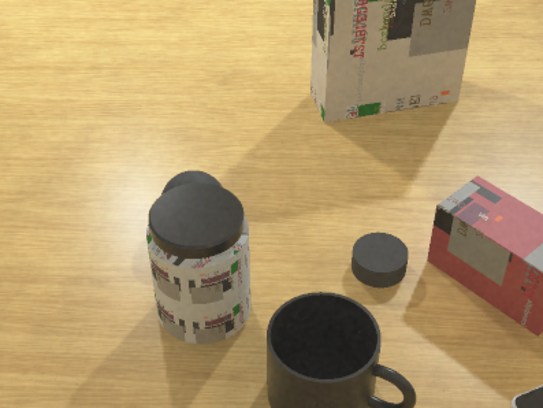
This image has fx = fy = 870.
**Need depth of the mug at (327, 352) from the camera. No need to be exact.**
around 77cm

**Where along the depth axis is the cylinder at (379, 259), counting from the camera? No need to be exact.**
around 83cm

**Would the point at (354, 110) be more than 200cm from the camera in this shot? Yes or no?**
no

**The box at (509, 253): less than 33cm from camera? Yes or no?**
no

